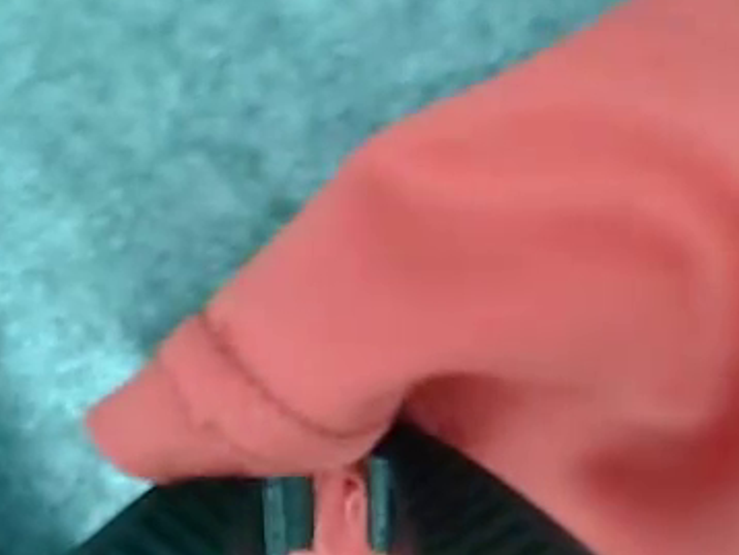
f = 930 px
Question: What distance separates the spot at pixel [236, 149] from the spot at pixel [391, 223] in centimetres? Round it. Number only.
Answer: 2

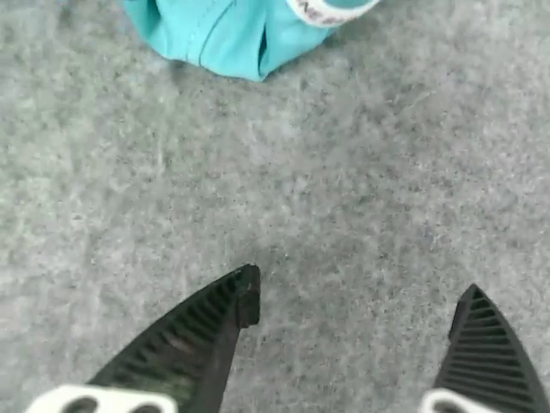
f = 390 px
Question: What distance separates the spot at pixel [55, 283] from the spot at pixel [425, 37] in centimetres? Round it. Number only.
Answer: 16

